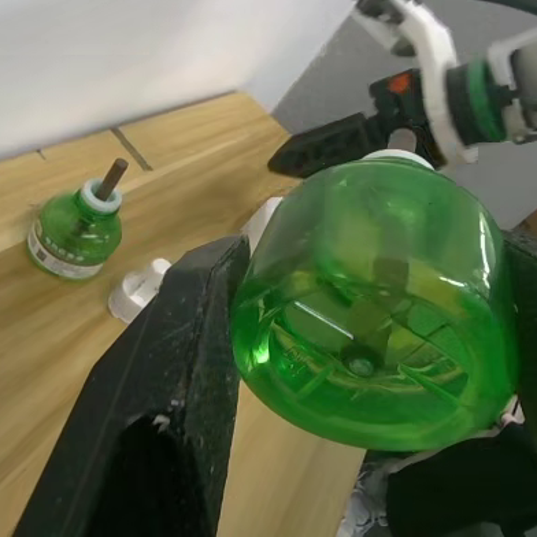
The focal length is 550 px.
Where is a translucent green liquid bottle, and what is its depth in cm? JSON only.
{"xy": [373, 297], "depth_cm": 7.8}
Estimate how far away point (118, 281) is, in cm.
32.0
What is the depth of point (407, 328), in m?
0.080
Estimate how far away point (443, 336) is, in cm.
7.9
